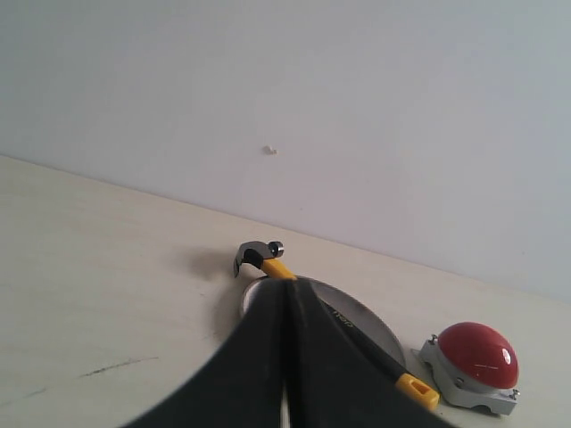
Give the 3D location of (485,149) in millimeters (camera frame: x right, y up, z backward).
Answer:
(336, 75, -736)

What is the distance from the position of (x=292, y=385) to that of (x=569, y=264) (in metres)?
0.98

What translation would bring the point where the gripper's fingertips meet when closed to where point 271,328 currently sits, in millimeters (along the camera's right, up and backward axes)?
(-4, 5, 31)

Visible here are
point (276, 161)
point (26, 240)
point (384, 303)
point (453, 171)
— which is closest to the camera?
point (26, 240)

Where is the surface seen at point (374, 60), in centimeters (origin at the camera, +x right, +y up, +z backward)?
(13.1, 19.4, -63.7)

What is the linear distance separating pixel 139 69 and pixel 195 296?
1.030 feet

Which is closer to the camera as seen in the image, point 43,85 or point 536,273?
point 43,85

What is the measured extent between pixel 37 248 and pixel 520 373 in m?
0.63

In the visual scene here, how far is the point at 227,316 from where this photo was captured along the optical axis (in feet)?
1.58

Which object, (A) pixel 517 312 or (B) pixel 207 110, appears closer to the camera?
(B) pixel 207 110

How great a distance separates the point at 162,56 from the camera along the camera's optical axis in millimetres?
590

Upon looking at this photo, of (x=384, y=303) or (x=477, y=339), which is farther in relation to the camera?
(x=384, y=303)

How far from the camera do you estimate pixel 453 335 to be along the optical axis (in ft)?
1.69

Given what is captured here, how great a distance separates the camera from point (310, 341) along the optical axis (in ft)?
0.28

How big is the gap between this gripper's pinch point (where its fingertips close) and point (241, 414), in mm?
60

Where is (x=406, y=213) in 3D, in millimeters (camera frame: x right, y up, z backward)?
(215, -34, -771)

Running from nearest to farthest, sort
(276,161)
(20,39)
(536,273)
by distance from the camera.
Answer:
(20,39), (276,161), (536,273)

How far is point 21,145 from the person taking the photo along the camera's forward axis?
0.62 metres

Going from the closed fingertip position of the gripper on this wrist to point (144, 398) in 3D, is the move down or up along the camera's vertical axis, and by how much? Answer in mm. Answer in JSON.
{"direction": "down", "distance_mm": 130}

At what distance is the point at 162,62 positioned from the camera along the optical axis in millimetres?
594

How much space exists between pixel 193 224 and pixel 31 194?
8.21 inches

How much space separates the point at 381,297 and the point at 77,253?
0.42 m

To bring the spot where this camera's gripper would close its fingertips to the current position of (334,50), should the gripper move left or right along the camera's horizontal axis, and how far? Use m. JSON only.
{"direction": "right", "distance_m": 0.069}

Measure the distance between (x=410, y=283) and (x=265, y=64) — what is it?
425 mm

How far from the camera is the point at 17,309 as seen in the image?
387mm

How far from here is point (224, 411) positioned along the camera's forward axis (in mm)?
61

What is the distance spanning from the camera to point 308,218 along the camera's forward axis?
74.7 cm
